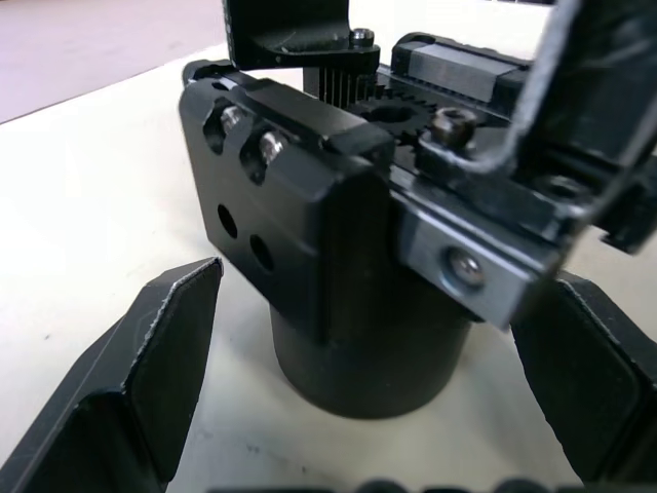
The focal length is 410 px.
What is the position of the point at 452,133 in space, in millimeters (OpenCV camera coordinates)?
(17, -16, 56)

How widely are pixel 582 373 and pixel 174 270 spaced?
7.9 centimetres

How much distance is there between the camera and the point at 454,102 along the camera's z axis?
2.91 inches

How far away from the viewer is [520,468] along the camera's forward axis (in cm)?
8.3

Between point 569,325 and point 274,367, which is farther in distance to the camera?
point 274,367

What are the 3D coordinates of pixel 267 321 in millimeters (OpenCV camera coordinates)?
(-17, 21, 109)

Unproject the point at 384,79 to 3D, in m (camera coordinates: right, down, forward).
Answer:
(0.011, -0.034, 0.082)

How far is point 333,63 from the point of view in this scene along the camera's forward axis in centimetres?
8.0

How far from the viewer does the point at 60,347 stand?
101mm

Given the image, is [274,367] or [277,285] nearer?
[277,285]

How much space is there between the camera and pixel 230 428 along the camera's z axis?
0.290 ft

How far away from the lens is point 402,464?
8.4 cm

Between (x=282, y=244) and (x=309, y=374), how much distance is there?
0.127ft

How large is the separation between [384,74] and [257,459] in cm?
8.5

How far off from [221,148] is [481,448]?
3.18 inches

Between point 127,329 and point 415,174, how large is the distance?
0.171ft

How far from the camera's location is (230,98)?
2.68 inches

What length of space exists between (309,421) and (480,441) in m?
0.038

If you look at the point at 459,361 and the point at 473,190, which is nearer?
the point at 473,190

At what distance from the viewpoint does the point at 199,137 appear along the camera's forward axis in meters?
0.072

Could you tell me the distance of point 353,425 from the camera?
0.090 m
